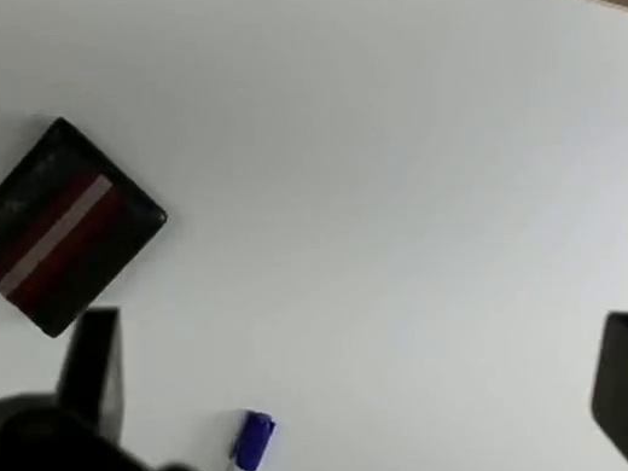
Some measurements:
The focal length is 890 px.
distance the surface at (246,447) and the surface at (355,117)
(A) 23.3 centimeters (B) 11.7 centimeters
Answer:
A
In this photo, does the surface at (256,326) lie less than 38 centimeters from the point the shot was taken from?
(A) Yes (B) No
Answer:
B
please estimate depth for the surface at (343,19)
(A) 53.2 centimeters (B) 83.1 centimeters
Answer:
A
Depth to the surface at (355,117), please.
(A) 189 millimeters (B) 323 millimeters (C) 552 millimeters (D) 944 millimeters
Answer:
C
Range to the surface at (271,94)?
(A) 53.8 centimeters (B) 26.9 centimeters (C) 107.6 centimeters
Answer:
A
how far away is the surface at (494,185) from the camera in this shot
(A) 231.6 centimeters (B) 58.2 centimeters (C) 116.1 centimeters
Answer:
B
